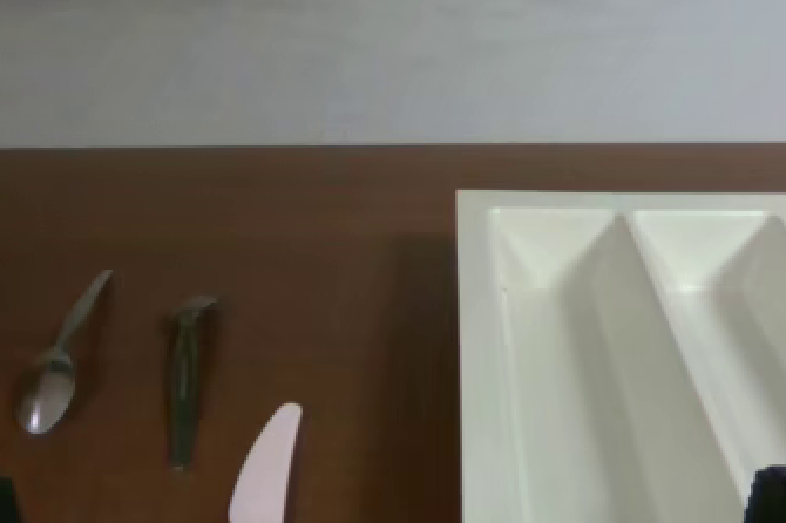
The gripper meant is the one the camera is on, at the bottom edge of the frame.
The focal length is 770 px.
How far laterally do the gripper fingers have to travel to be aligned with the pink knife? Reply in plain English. The TCP must translate sideways to align with the pink knife, by 0.053 meters to the left.
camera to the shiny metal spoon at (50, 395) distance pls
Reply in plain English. The camera sees the shiny metal spoon at (50, 395) at a depth of 0.356 meters.
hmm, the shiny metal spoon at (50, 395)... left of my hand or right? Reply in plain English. From the hand's current position, the shiny metal spoon at (50, 395) is to the left.
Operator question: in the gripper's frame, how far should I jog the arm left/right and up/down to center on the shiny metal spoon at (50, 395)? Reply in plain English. The alignment correction needed for the shiny metal spoon at (50, 395) in gripper coordinates is 0.159 meters to the left and 0.148 meters down.
